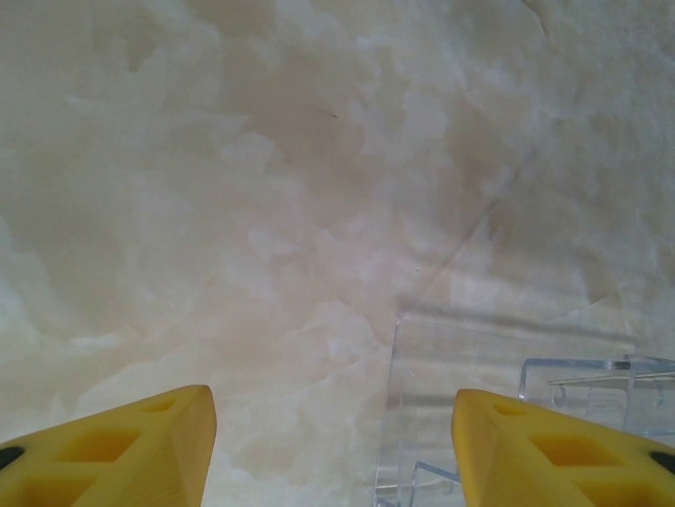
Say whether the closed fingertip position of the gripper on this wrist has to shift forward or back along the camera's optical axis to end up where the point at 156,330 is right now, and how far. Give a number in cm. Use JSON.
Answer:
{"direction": "forward", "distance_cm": 5.0}

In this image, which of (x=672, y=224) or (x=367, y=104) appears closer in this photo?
(x=367, y=104)

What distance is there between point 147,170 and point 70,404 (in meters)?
0.080

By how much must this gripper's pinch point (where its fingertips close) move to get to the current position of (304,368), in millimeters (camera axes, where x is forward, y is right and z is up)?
(74, -11, -11)

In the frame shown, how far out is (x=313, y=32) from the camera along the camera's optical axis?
17.1 centimetres

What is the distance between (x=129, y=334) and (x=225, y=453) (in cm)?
5.7

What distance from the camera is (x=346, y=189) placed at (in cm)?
17.7

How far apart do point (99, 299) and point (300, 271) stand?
0.235 feet

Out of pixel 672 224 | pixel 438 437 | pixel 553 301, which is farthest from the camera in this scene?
pixel 672 224

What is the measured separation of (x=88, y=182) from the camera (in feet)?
0.440

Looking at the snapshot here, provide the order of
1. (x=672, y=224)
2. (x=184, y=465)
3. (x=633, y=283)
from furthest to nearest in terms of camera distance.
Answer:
(x=672, y=224) → (x=633, y=283) → (x=184, y=465)

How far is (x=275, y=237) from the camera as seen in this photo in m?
0.163

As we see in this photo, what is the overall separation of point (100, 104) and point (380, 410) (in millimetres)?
162

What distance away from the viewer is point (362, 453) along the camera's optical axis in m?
0.180

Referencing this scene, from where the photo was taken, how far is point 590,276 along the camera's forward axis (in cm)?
25.4

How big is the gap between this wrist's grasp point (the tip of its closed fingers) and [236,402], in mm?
75

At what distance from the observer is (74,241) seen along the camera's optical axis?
0.133 metres

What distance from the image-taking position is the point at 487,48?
0.709 ft

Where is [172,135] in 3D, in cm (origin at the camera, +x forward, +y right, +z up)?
(14.6, -5.6, 4.3)

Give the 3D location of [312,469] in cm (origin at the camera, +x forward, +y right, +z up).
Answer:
(16.9, -0.7, -8.7)

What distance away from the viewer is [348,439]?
17.7 cm

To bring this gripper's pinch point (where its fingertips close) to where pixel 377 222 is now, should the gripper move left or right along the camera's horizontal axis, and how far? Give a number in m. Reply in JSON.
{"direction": "right", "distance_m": 0.020}

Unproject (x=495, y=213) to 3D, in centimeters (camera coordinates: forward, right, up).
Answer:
(21.7, 8.6, 2.3)

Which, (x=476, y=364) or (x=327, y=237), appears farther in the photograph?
(x=476, y=364)

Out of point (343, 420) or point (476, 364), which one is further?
point (476, 364)

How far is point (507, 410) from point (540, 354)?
0.178 metres

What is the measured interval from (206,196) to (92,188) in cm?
3.7
